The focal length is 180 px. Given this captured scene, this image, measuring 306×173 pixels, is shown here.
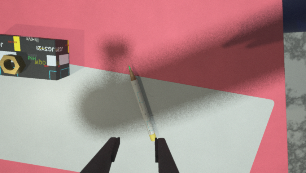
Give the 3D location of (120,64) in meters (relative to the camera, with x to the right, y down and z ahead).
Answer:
(-0.055, -0.037, 0.311)

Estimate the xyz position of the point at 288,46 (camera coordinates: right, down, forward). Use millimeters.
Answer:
(801, -237, 1072)

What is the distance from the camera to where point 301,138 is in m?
1.214

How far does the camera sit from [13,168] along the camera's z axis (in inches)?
14.55

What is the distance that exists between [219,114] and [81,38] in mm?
273

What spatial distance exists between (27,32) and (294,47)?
130.4 cm

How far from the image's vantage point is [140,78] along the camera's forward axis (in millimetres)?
316

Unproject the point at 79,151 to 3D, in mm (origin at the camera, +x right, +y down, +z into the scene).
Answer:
(-143, 128, 355)

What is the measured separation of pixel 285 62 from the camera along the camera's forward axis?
1096 millimetres

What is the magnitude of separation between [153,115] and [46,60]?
0.193 metres

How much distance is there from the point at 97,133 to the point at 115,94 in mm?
86

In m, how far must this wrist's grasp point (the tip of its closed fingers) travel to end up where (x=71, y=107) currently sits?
0.235

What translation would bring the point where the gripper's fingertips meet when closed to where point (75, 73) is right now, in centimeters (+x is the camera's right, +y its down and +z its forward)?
(-12.3, -6.6, 17.5)

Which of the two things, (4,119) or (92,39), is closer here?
(92,39)

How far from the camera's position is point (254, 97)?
318 mm

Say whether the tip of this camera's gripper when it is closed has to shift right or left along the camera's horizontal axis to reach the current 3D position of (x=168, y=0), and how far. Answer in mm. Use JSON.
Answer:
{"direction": "right", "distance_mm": 35}

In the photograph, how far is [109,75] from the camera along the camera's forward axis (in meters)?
0.316

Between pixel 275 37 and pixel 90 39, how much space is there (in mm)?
301

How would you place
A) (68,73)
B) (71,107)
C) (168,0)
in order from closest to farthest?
(168,0) < (68,73) < (71,107)

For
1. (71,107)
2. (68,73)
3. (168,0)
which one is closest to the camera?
(168,0)

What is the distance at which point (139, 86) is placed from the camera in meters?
0.310

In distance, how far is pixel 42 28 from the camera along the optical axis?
30.0 centimetres

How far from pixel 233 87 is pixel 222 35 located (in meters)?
0.091

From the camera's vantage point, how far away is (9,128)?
0.347 m

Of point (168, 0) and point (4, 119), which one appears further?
point (4, 119)
